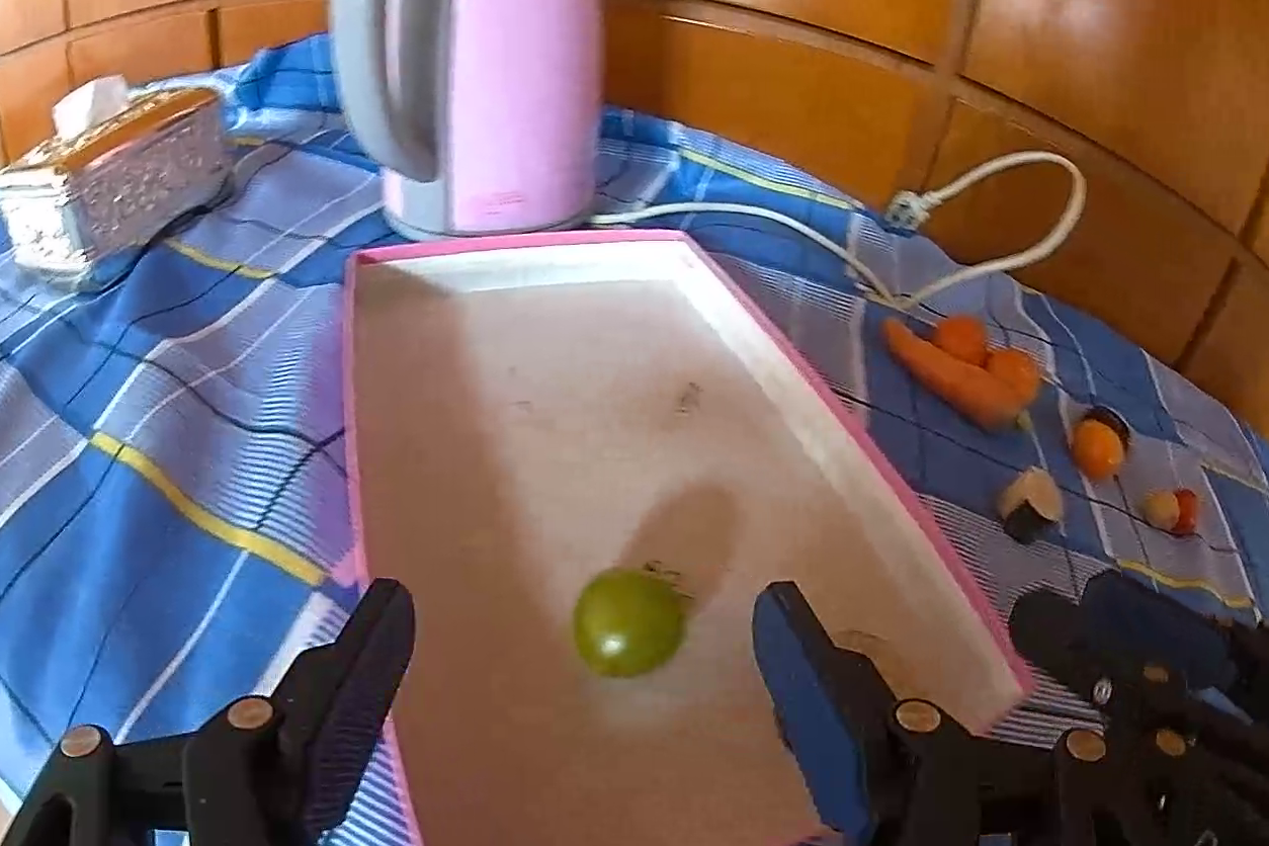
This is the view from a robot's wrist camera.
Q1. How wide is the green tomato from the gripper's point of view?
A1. Approx. 1.3 inches

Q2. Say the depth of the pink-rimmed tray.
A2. Approx. 10.4 inches

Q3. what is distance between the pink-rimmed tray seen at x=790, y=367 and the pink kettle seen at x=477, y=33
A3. Approx. 9.0 inches

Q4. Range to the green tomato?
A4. Approx. 6.4 inches

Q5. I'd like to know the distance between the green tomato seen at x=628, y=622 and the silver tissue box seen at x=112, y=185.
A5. Approx. 16.1 inches

